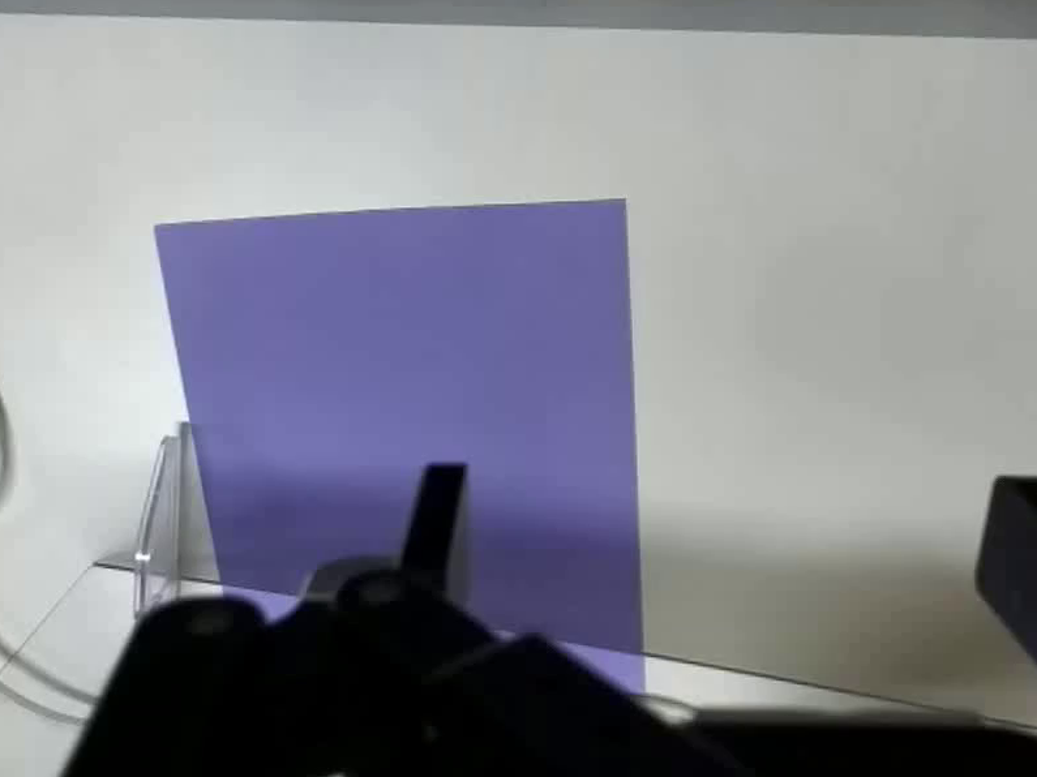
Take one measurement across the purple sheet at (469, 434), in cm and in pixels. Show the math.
Actual span ~ 25.9 cm
Opposite edges: (197, 446), (633, 427)
Apparent span = sqrt((633 - 197)**2 + (446 - 427)**2) = 436 px
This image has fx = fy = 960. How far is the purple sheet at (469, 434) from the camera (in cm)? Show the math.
Distance from the camera = focal length * actual span / apparent span = 960 * 25.9 / 436 = 57.0 cm
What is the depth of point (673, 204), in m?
0.524
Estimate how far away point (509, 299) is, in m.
0.540
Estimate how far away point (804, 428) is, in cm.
56.7
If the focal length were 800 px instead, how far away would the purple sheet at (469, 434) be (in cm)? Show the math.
Distance from the camera = focal length * actual span / apparent span = 800 * 25.9 / 436 = 47.5 cm
